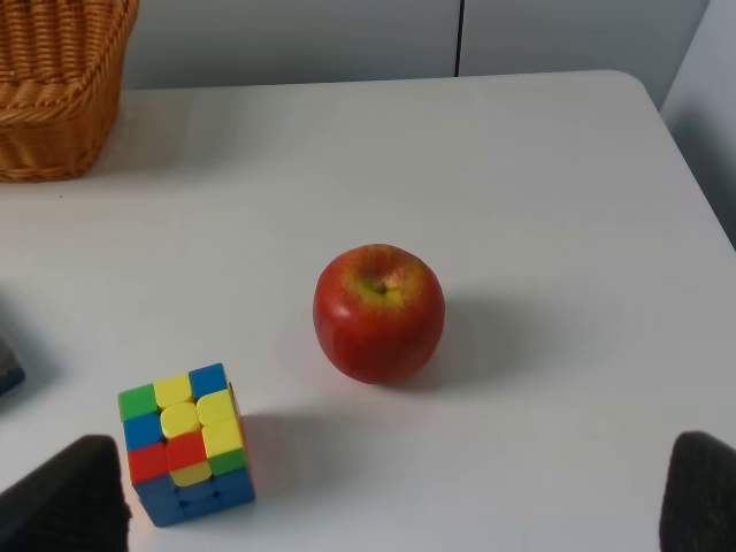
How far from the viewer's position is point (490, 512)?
390mm

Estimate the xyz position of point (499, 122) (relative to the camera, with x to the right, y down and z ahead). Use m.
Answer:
(0.111, -0.134, 0.607)

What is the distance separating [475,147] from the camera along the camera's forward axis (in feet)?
1.920

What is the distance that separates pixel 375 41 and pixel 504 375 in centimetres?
40.0

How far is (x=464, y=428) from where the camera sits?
1.385 ft

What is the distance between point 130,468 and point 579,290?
0.314 m

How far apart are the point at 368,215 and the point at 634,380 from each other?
219 mm

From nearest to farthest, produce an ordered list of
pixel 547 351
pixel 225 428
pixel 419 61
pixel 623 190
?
1. pixel 225 428
2. pixel 547 351
3. pixel 623 190
4. pixel 419 61

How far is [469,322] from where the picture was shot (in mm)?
472

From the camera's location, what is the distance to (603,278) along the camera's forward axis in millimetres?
499

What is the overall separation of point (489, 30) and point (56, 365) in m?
0.507

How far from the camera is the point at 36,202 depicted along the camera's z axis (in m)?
0.529

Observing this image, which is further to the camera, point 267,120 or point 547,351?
point 267,120

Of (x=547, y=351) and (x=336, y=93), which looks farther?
(x=336, y=93)

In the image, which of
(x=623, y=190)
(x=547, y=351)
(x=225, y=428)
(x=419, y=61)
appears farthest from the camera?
(x=419, y=61)

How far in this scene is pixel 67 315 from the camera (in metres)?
0.465

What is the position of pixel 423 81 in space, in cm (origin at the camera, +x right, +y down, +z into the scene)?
(4.8, -17.9, 64.0)

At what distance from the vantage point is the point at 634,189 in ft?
1.831

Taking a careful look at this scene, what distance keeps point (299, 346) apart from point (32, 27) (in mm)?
377

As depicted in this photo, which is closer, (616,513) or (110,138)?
(616,513)

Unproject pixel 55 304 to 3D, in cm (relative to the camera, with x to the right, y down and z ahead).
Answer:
(-21.0, 1.8, 47.1)

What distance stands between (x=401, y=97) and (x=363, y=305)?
29.3 cm

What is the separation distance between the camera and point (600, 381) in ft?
1.464
